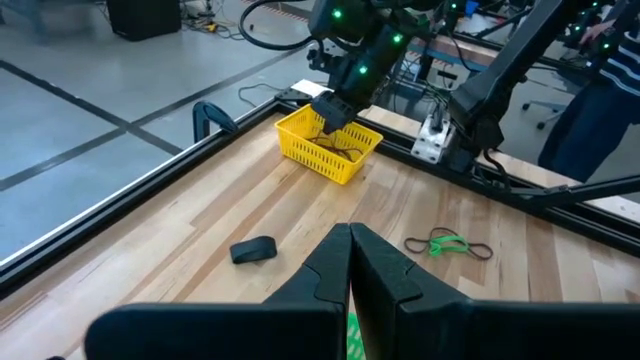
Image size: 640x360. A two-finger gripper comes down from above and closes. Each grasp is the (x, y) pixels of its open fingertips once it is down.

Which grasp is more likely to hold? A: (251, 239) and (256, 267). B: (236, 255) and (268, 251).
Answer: A

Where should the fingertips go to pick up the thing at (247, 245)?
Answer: [[257, 233], [265, 273]]

